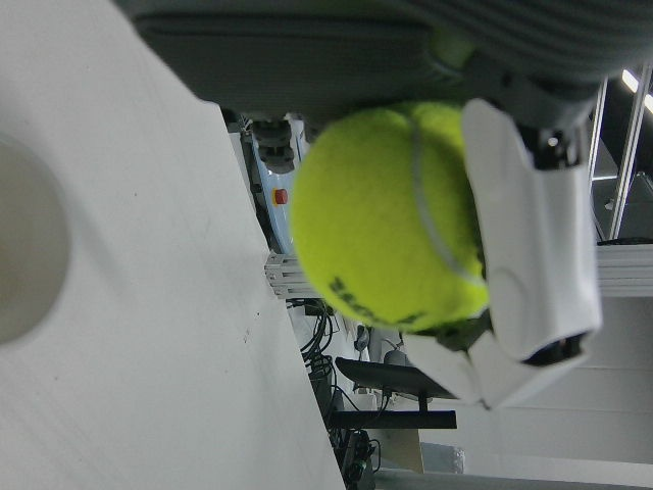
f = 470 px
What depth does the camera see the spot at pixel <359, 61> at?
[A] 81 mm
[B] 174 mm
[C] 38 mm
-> A
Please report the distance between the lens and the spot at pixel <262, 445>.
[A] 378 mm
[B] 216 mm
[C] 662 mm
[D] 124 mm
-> C
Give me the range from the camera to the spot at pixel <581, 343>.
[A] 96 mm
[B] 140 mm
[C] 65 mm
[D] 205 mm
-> A
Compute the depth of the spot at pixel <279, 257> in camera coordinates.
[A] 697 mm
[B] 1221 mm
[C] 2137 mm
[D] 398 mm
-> A
